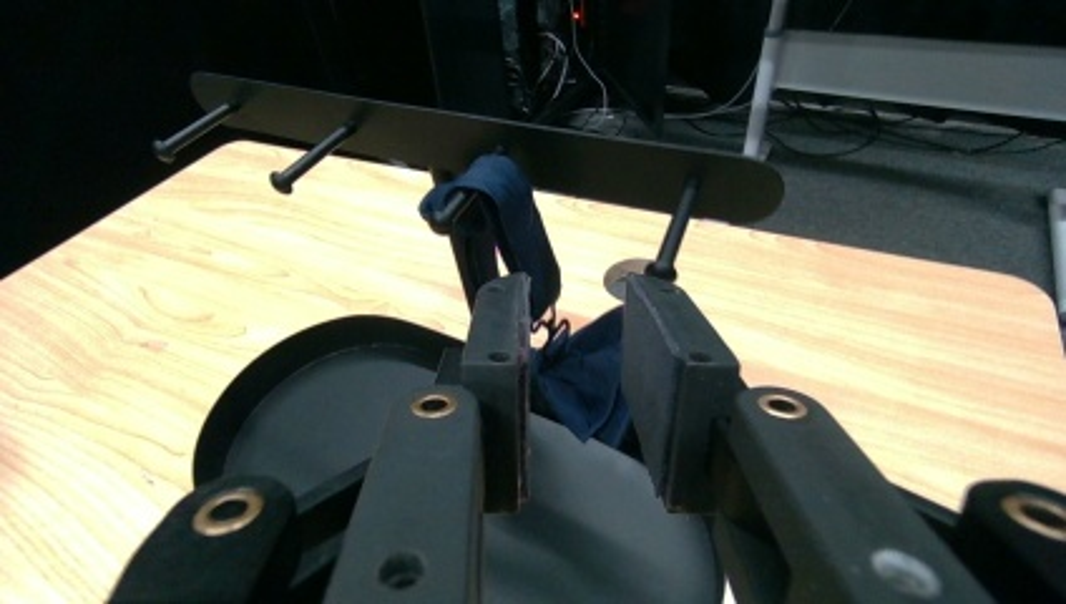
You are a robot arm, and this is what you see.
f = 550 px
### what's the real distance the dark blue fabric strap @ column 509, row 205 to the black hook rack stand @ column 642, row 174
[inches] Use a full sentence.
The 3D distance between the dark blue fabric strap @ column 509, row 205 and the black hook rack stand @ column 642, row 174 comes to 1.7 inches.

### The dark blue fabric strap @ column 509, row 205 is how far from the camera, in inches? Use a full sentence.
Seen from the camera, the dark blue fabric strap @ column 509, row 205 lies at a depth of 6.9 inches.

